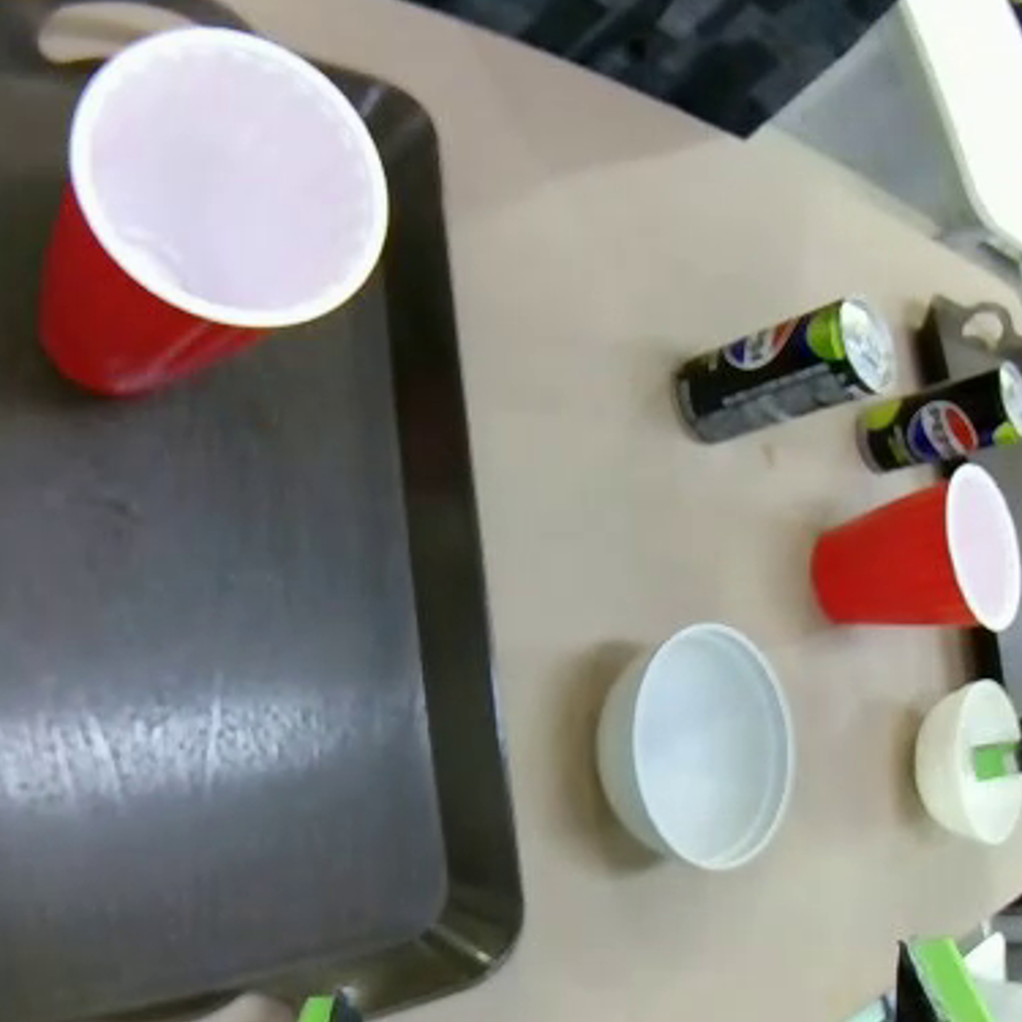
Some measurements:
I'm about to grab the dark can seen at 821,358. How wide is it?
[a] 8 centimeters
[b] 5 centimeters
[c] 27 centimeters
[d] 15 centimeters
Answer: [b] 5 centimeters
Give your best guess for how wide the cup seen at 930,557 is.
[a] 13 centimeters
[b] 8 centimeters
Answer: [b] 8 centimeters
